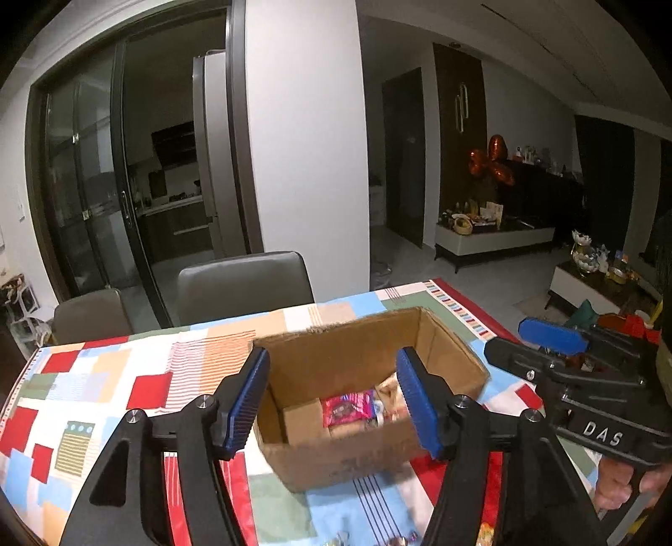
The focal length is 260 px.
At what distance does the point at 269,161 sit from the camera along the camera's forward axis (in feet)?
3.689

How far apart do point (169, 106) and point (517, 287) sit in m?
4.417

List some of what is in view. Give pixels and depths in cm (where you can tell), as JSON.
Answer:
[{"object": "open cardboard box", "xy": [360, 348], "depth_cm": 34.1}, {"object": "pink snack packet", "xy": [345, 407], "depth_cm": 34.4}, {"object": "colourful tablecloth", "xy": [105, 379]}]

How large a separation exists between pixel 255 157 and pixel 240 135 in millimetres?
139

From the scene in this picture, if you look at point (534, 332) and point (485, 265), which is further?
point (485, 265)

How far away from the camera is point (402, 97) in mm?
2364

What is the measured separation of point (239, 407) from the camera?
7.7 centimetres

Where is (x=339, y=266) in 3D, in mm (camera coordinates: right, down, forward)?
(40, -111, 1501)

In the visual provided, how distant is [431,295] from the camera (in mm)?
643

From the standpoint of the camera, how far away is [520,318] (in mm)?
1576

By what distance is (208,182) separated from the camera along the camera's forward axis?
1.299 metres

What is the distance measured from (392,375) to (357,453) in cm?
19.2

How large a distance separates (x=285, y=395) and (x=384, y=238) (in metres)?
3.022

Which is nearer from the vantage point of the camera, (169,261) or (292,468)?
(292,468)

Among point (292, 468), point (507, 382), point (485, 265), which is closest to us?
point (292, 468)

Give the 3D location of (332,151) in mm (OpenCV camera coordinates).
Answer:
(-6, -678, 1180)

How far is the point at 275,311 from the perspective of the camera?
618mm

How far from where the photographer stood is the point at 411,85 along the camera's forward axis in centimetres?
213.1
